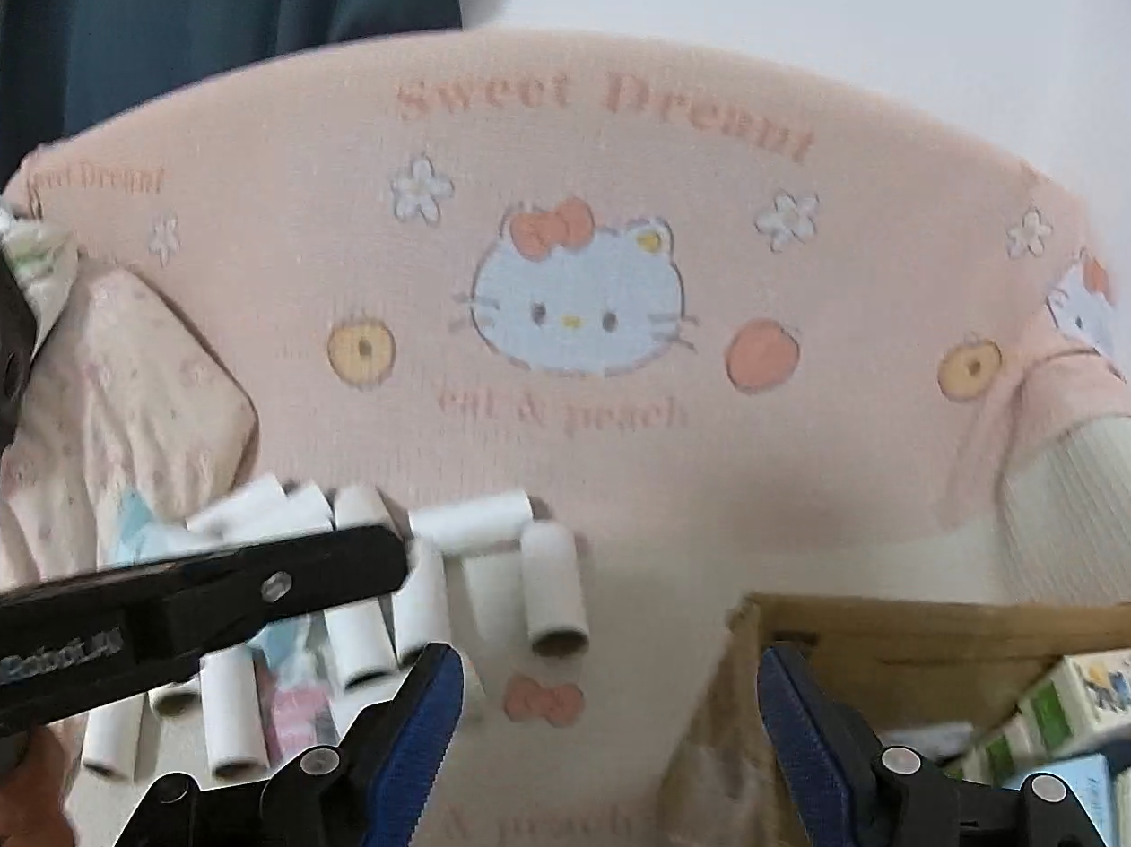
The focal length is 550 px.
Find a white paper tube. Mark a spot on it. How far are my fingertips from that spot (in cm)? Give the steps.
Where the fingertips would meet: at (607, 653), depth: about 12.9 cm
White paper tube: at (556, 617), depth: about 37.5 cm
Forward = object depth - fingertip depth = 37.5 - 12.9 = 24.6 cm
Right of the fingertips: about -3.3 cm
Down from the fingertips: about 4.4 cm
Total distance = sqrt(forward^2 + right^2 + down^2) = sqrt(24.6^2 + (-3.3)^2 + 4.4^2) = 25.2 cm
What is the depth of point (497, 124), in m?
0.370
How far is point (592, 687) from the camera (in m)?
0.366
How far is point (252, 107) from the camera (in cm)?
33.7
